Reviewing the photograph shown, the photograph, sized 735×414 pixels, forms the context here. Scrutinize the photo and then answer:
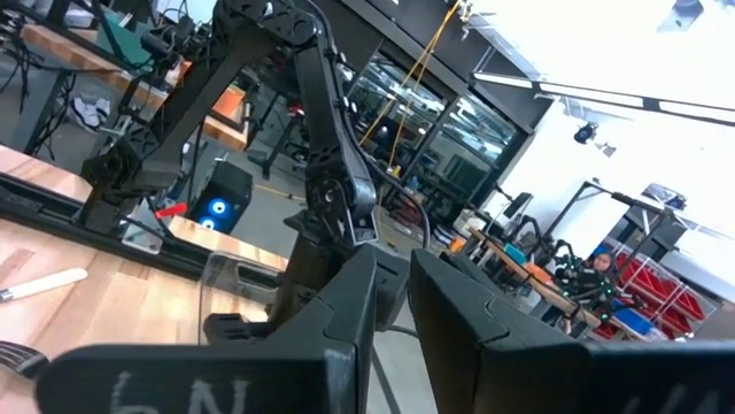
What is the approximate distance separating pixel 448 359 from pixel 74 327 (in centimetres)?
47.9

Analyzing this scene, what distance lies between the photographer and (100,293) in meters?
0.459

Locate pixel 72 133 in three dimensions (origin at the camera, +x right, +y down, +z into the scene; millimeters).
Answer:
(-1352, -311, 1685)

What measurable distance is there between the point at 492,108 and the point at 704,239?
297.2cm

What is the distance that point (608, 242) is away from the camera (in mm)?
3950

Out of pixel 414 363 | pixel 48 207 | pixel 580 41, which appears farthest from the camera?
pixel 580 41

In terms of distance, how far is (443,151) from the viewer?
5.116 meters

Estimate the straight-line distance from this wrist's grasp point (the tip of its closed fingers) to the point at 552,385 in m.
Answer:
0.066

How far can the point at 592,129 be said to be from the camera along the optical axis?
15.200 feet

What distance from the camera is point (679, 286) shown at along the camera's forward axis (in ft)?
14.620

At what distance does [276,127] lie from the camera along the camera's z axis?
15.385 ft

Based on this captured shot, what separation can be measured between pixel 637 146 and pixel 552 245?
1.930 metres

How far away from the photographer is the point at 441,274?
0.087 m

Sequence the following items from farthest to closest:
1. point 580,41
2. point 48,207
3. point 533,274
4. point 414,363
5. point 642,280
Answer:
point 642,280 → point 580,41 → point 533,274 → point 414,363 → point 48,207

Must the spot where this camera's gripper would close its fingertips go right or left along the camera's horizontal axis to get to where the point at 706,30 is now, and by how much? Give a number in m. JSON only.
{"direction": "right", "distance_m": 2.395}

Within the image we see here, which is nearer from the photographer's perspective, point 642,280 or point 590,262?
point 590,262

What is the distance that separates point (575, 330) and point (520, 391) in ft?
12.049

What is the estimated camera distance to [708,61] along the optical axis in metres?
2.835

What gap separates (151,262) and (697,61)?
13.010 feet

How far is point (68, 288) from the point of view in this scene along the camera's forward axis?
439 millimetres

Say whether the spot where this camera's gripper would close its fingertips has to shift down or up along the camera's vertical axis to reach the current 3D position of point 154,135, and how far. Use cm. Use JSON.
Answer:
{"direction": "up", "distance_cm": 10.6}

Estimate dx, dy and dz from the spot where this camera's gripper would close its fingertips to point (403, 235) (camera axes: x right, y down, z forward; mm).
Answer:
(484, 434, 4968)

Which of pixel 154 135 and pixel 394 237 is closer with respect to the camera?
pixel 154 135

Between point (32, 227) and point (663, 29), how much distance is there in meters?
3.867

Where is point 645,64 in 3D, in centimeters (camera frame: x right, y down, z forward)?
(254.2, -124.6, 334.6)

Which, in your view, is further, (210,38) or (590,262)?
(590,262)

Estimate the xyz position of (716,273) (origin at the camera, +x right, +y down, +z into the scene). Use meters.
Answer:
(4.115, 0.842, 4.333)
